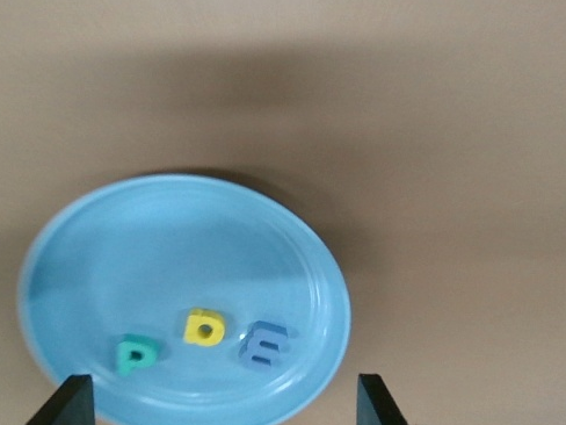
Between the point at 414,231 and the point at 544,409, the one that lies farther from the camera is the point at 544,409.
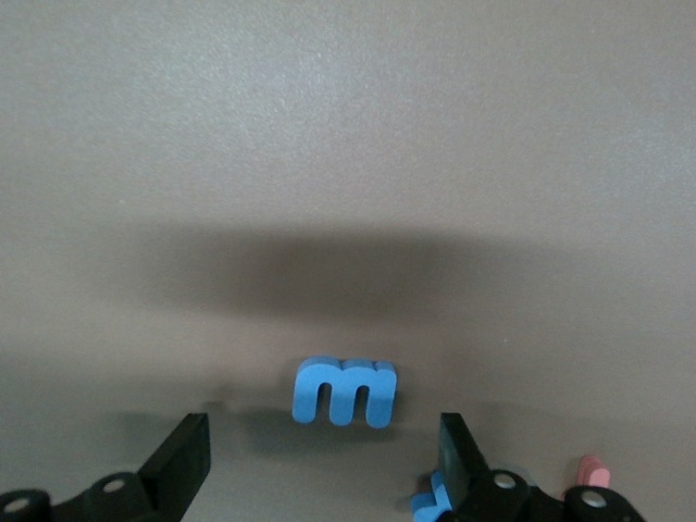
Between the point at 346,468 and the point at 19,135, the one that lies farther from the camera is the point at 346,468.
